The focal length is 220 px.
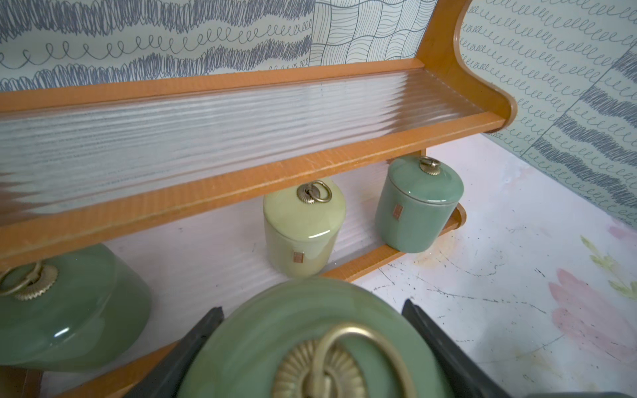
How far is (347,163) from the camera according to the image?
0.17m

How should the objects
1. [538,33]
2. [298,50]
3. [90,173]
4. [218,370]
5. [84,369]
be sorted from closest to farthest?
[218,370]
[90,173]
[84,369]
[298,50]
[538,33]

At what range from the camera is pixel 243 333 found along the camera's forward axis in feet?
0.21

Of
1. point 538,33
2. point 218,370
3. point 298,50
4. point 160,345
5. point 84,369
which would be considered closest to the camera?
point 218,370

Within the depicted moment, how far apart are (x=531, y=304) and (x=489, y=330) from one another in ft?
0.26

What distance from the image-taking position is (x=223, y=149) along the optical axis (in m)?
0.16

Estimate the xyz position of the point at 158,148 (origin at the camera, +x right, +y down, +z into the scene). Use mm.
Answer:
(-109, -29, 157)

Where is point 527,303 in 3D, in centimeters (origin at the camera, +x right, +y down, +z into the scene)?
(27.5, 13.2, 28.7)

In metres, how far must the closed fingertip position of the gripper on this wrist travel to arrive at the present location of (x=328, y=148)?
0.12

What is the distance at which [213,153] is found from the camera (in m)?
0.16

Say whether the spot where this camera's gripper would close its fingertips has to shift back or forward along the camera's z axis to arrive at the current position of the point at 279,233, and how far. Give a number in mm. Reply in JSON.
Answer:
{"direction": "forward", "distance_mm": 95}

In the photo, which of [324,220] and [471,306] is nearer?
[324,220]

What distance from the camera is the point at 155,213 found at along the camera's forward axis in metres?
0.12

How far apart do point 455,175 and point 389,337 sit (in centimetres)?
23.4

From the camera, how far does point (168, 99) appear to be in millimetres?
193

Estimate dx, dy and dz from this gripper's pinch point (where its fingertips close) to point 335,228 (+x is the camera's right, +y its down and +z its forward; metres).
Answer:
(0.019, -0.022, 0.106)

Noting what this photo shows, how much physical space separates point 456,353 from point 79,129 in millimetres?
244

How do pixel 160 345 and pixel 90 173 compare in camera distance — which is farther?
pixel 160 345

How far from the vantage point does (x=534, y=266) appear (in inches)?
12.69

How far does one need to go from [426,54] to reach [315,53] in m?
0.20

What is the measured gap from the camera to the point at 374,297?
2.91 inches

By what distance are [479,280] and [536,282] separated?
0.09m

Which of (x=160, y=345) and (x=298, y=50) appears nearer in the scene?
(x=160, y=345)

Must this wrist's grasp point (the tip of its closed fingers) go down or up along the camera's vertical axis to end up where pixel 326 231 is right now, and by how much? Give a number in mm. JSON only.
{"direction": "up", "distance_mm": 20}

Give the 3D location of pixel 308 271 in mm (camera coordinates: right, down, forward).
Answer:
(-6, 77, 238)

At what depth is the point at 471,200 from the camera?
389 millimetres

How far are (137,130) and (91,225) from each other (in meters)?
0.08
